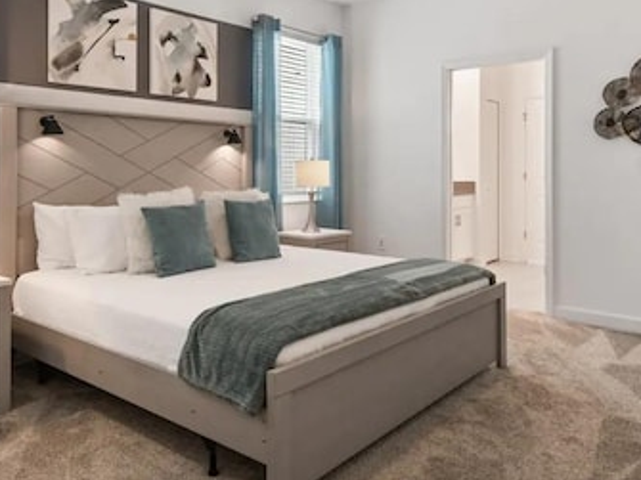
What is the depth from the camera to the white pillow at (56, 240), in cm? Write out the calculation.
Edges: (52, 204), (55, 269)
Actual span across the view ≈ 37.0 cm
Span in pixels = sqrt((55 - 52)^2 + (269 - 204)^2) = 65 px
Focal length ≈ 590 px
Depth = focal length * actual span / span in pixels = 590 * 37.0 / 65 = 335.8 cm
